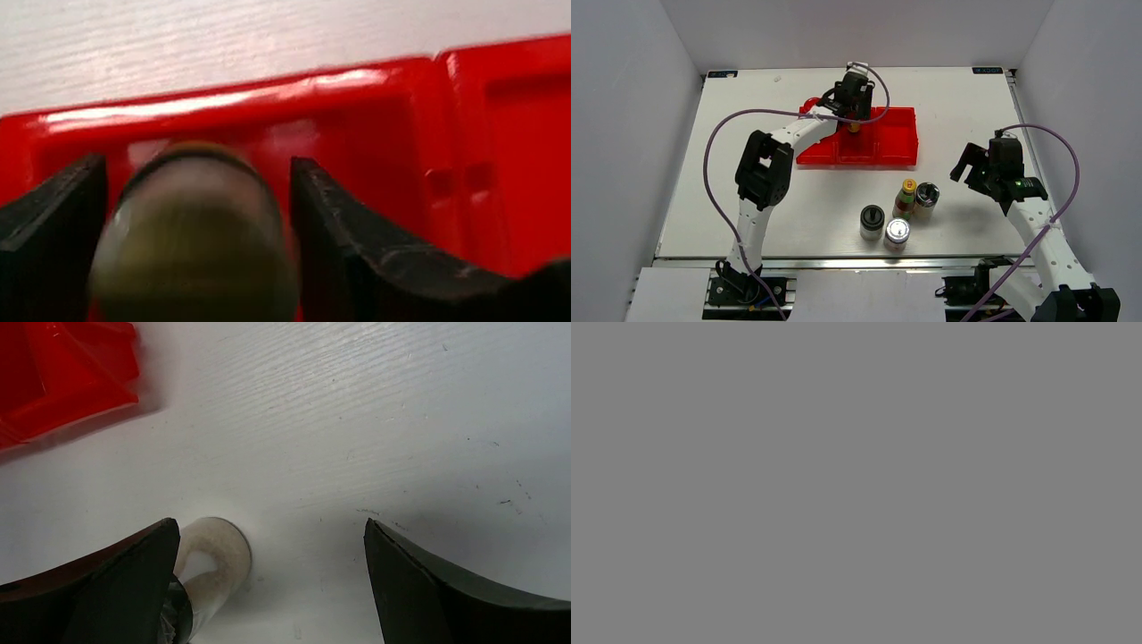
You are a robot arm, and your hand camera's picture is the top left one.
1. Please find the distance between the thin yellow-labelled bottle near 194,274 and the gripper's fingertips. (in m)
approx. 0.06 meters
